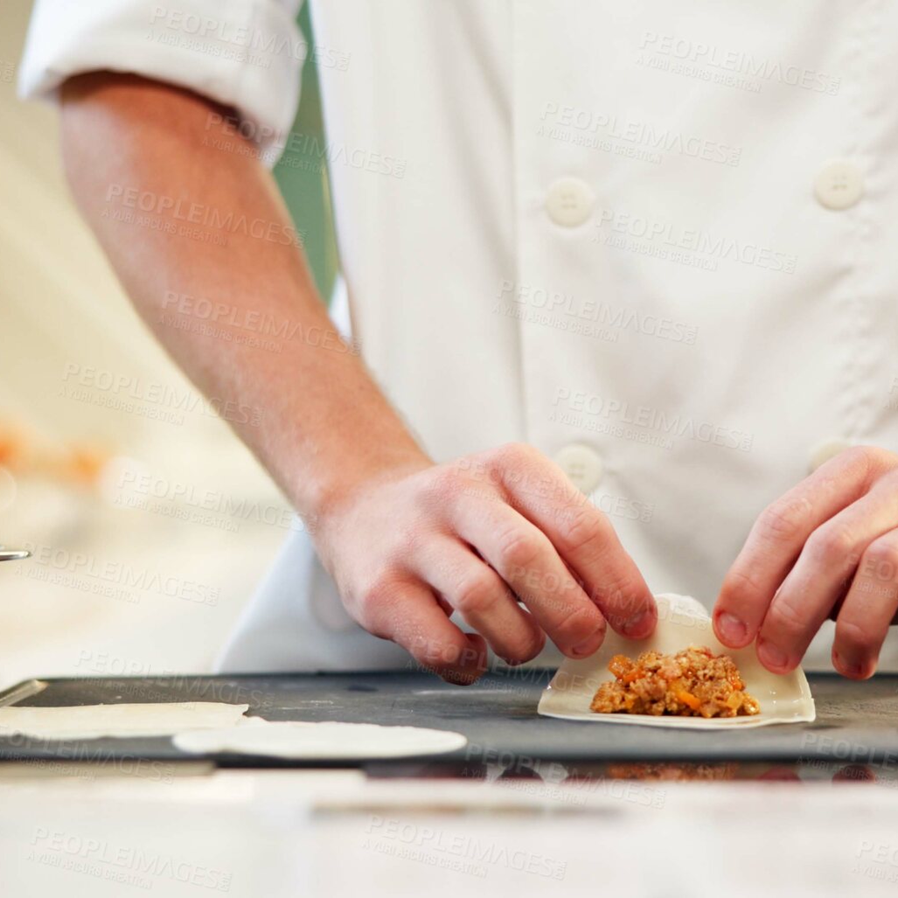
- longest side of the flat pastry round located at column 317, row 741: 9.5 centimeters
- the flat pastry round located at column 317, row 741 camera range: 62.9 centimeters
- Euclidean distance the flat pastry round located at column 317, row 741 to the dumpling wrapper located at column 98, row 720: 9.7 centimeters
